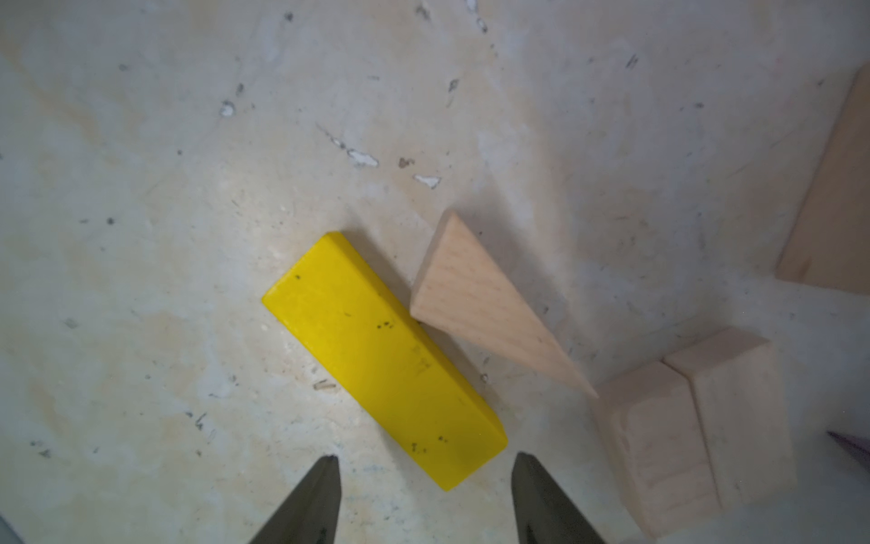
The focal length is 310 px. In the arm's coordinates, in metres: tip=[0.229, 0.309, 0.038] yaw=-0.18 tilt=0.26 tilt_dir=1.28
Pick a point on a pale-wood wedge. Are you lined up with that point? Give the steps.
Pale-wood wedge: at (485, 315)
Going straight down, the gripper lands at: (430, 435)
Error right in the picture ≈ 0.014 m
Error up in the picture ≈ 0.044 m
Picture right, in the arm's axes = (cos(yaw), sin(yaw)) = (cos(-0.18), sin(-0.18)) = (0.984, -0.179)
Picture up, in the arm's axes = (-sin(yaw), cos(yaw)) = (0.179, 0.984)
Move = error right × picture right + error up × picture up = 0.014 × (0.984, -0.179) + 0.044 × (0.179, 0.984) = (0.022, 0.041) m
New position = tip + move = (0.229, 0.309) + (0.022, 0.041) = (0.251, 0.350) m
Length of the move = √(0.022² + 0.041²) = 0.047 m
Lined up (within 0.02 m)? 0.047 ≥ 0.02, so no
